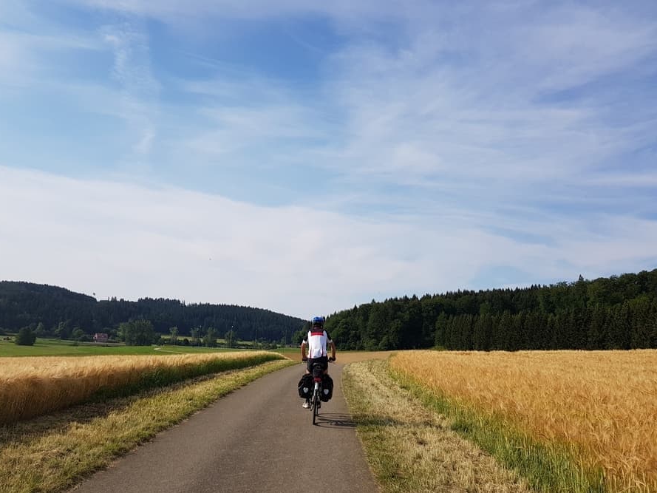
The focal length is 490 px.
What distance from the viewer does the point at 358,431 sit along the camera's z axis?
11.5 meters

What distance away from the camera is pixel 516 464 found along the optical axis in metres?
8.40

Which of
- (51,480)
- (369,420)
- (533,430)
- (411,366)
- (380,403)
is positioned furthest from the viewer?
(411,366)

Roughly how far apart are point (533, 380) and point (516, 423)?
7536 millimetres

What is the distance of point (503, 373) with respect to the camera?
20.1 m

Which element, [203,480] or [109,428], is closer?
[203,480]

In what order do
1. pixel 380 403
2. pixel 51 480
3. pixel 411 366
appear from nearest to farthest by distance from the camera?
1. pixel 51 480
2. pixel 380 403
3. pixel 411 366

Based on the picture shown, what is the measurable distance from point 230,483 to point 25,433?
5941 millimetres

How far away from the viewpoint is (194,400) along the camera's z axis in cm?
1590

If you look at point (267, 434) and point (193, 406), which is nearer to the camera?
point (267, 434)

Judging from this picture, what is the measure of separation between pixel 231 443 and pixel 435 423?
214 inches

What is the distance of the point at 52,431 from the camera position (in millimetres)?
10476

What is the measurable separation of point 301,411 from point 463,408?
4.67m

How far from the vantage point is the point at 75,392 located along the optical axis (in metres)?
14.6

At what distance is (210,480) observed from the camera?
7314mm

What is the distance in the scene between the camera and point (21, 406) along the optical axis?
11.9m

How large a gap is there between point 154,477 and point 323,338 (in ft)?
22.2

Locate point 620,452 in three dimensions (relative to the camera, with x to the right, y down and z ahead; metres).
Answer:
(4.17, 2.95, 7.12)

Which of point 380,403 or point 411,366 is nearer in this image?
point 380,403

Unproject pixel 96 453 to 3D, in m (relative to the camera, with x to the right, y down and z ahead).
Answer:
(-4.14, 3.70, 8.67)

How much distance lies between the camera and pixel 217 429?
1154 cm

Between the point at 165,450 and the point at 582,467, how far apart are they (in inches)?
284

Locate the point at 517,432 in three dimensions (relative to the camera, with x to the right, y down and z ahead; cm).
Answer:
(385, 379, 1010)
